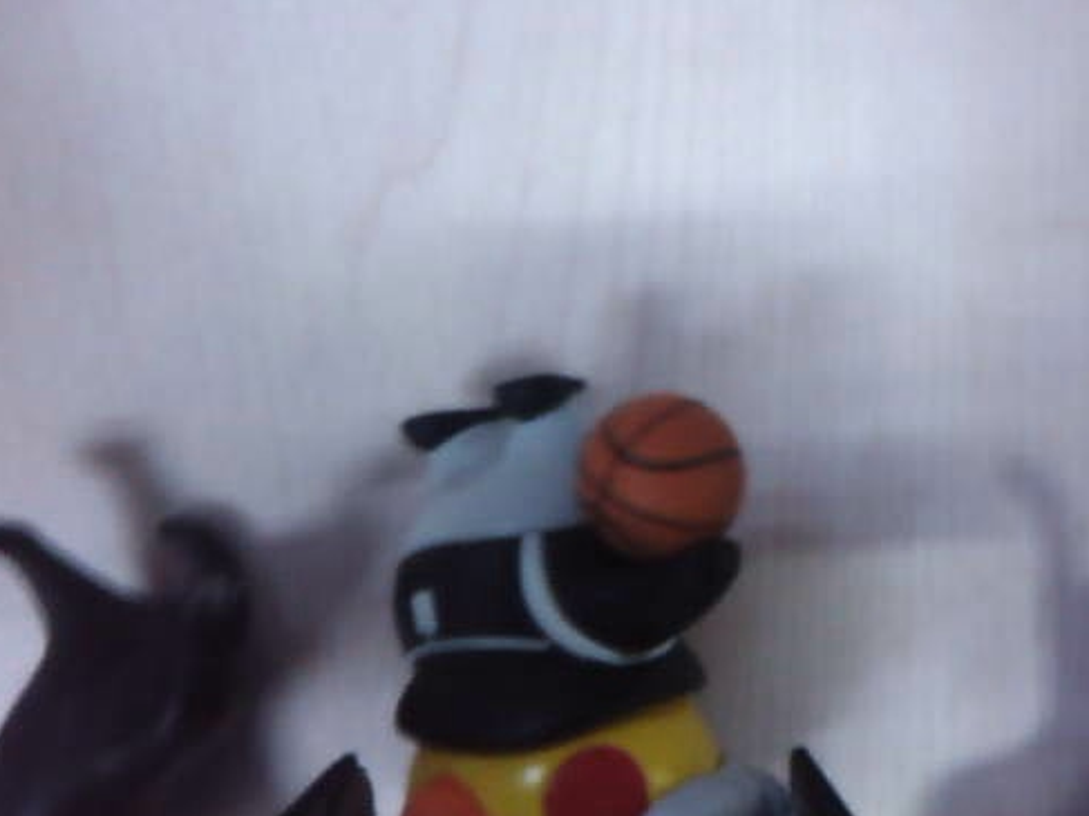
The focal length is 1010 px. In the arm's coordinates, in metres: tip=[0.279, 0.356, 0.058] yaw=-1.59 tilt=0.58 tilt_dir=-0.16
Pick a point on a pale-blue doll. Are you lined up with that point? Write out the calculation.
Pale-blue doll: at (560, 665)
Spot straight below the gripper: (584, 763)
Error right in the picture ≈ -0.002 m
Error up in the picture ≈ 0.011 m
Picture right, in the arm's axes = (cos(yaw), sin(yaw)) = (cos(-1.59), sin(-1.59)) = (-0.019, -1.000)
Picture up, in the arm's axes = (-sin(yaw), cos(yaw)) = (1.000, -0.019)
Move = error right · picture right + error up · picture up = -0.002 · (-0.019, -1.000) + 0.011 · (1.000, -0.019) = (0.011, 0.002) m
Goal = tip + move = (0.279, 0.356) + (0.011, 0.002) = (0.290, 0.358) m
Distance to move = √(0.011² + 0.002²) = 0.011 m
Lined up (within 0.02 m)? 0.011 < 0.02, so yes
